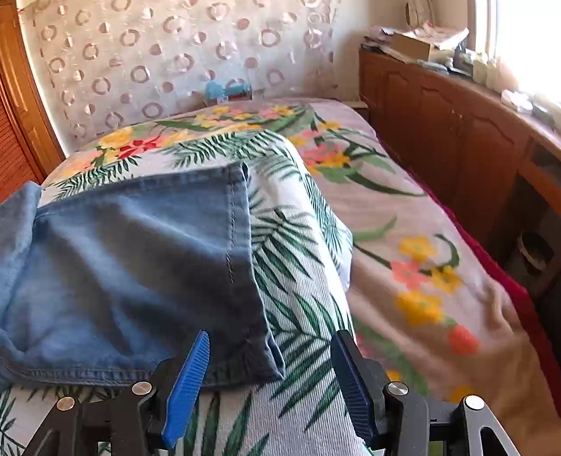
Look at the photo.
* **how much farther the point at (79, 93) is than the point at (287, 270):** 135.0 cm
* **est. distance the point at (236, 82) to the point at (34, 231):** 186.7 cm
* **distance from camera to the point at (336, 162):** 80.3 cm
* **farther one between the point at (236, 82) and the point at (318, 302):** the point at (236, 82)
